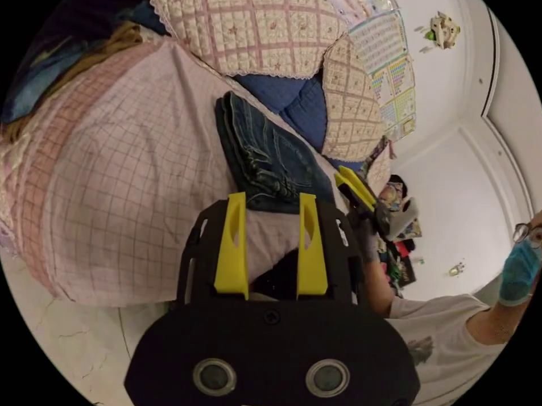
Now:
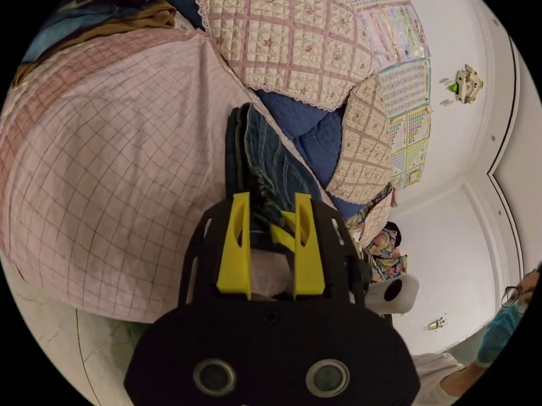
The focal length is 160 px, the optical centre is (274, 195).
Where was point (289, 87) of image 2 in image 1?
[263, 66]
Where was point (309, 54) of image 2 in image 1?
[275, 31]
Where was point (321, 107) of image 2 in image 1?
[298, 76]
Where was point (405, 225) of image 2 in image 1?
[408, 175]
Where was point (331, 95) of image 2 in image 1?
[306, 64]
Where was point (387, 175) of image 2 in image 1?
[379, 128]
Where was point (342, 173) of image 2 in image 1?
[333, 135]
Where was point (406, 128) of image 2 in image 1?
[390, 80]
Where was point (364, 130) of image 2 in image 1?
[346, 89]
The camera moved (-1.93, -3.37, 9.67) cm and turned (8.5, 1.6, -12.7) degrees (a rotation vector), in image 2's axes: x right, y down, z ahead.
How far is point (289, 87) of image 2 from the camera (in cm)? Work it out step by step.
In image 1: (263, 66)
Lens distortion: too large to triangulate
Depth ≈ 97.4 cm
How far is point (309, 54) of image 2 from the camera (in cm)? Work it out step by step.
In image 1: (275, 31)
Lens distortion: too large to triangulate
Depth ≈ 84.3 cm
